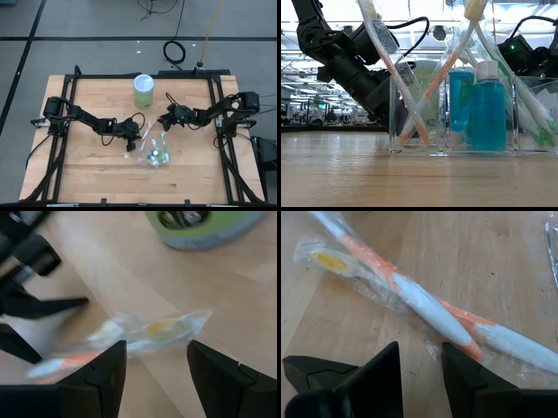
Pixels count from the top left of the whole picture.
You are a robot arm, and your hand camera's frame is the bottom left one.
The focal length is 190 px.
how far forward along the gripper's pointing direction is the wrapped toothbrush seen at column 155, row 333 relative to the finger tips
3.6 centimeters
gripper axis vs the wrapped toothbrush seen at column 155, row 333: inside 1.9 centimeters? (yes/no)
yes
